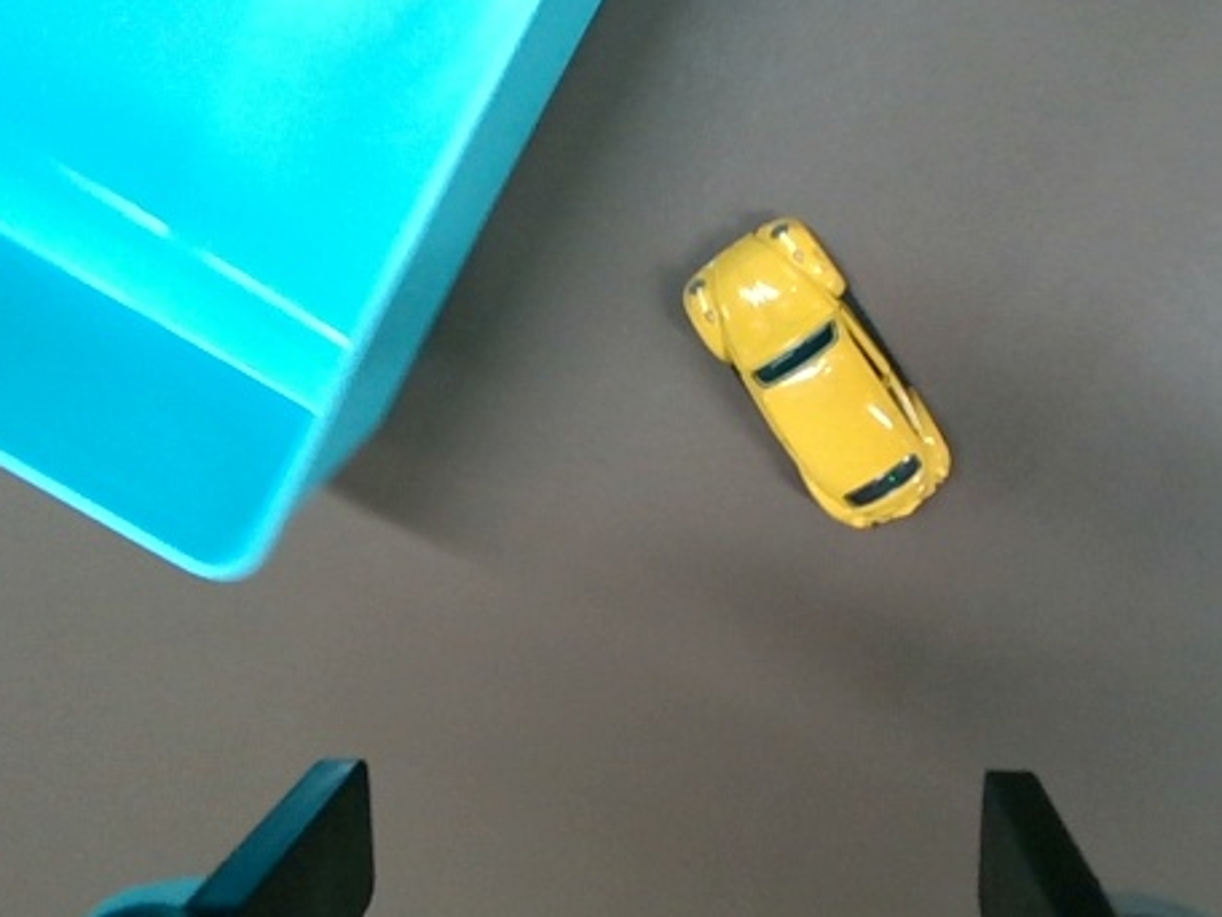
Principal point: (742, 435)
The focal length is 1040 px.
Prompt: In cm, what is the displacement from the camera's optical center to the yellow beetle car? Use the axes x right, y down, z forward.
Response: (0.9, -3.9, 32.3)

